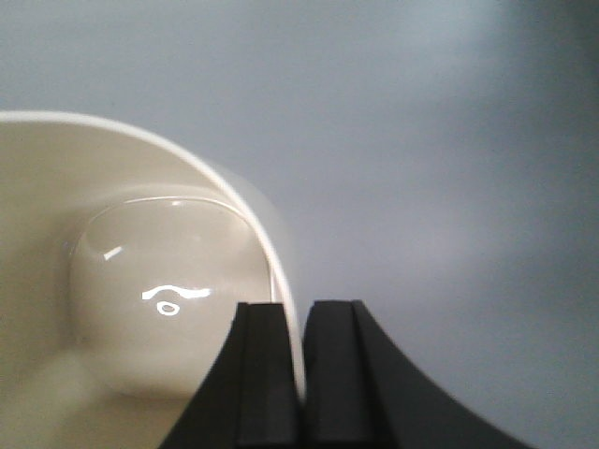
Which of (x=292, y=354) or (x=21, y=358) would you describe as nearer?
(x=292, y=354)

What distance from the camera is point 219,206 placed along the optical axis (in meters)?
0.183

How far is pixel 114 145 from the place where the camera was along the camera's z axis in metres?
0.140

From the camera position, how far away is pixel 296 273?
1.255m

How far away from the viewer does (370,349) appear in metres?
0.090

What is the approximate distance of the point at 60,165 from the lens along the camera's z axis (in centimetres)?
14.1

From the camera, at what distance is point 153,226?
0.592 ft

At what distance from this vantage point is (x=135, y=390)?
0.571ft

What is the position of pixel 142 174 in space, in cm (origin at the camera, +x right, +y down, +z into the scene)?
(-5.2, -1.2, 15.6)

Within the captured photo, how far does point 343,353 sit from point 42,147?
0.100 metres

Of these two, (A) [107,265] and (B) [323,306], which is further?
(A) [107,265]

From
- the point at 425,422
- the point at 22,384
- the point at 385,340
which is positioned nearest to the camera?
the point at 425,422

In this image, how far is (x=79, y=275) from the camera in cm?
18.5

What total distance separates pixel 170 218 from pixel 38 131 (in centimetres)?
6.2

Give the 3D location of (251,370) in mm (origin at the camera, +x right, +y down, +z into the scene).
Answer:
(-9, 30, 86)

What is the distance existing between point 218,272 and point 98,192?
0.176ft

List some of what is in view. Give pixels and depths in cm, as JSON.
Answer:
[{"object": "bin", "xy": [141, 271], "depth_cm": 18.4}]

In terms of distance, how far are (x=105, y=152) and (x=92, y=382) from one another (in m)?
0.090
